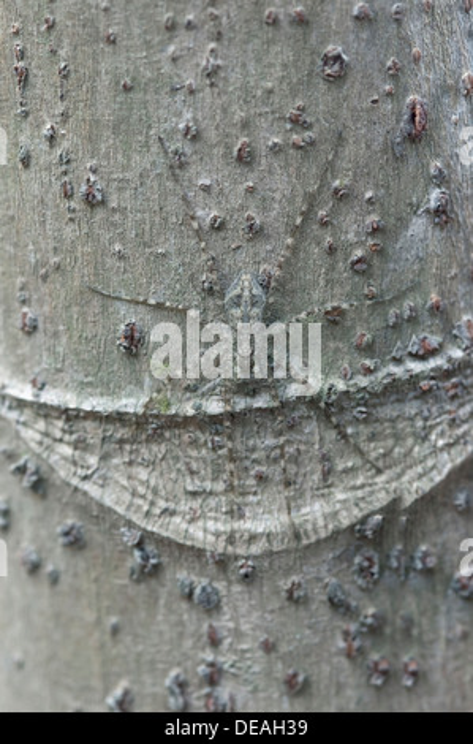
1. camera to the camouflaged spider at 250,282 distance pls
7.1 in.
